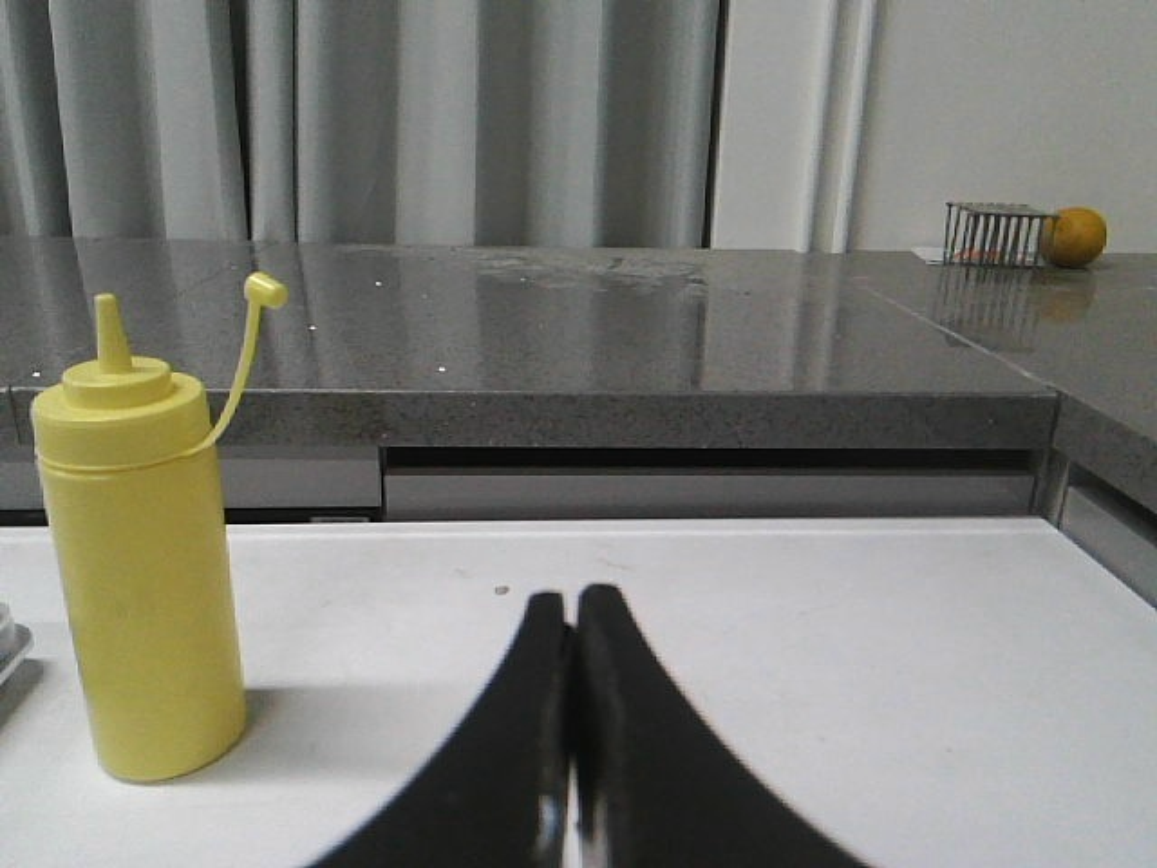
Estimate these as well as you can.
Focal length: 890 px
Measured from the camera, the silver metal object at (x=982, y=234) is 1.15m away.
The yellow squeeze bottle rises 0.17m from the work surface.
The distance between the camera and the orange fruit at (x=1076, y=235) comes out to 1.10m.
